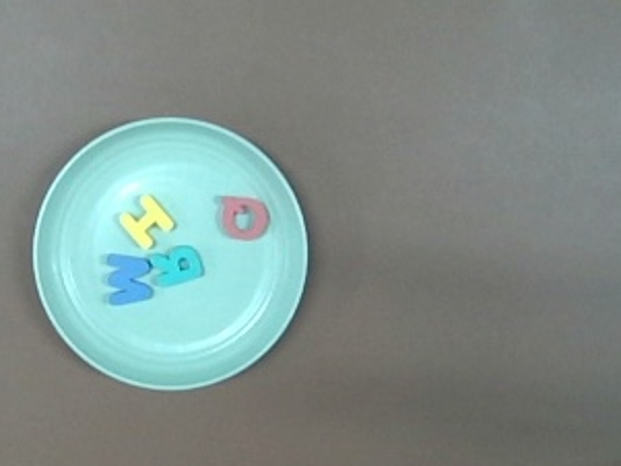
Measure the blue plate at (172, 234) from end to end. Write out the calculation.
Physical size ≈ 19.9 cm
Edge pixels: (34, 253), (306, 253)
Size in pixels = 306 - 34 = 272 px
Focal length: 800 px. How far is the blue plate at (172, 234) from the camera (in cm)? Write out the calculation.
Depth = focal length × physical size / size in pixels = 800 × 19.9 / 272 = 58.5 cm
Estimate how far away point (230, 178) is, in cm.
59.1
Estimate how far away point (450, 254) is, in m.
0.612
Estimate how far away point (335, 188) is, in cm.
60.1
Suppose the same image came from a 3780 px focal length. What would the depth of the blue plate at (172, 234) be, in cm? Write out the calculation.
Depth = focal length × physical size / size in pixels = 3780 × 19.9 / 272 = 276.6 cm
